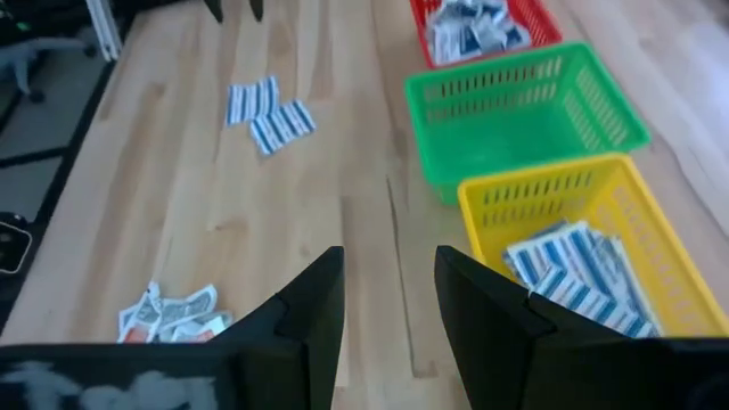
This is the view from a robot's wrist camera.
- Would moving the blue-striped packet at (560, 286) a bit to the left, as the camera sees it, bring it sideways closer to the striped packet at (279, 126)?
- Yes
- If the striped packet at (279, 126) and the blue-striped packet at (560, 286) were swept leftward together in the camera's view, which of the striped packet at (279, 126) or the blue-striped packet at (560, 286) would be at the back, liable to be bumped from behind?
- The blue-striped packet
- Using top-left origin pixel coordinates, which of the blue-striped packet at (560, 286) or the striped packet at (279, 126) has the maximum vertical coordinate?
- The blue-striped packet
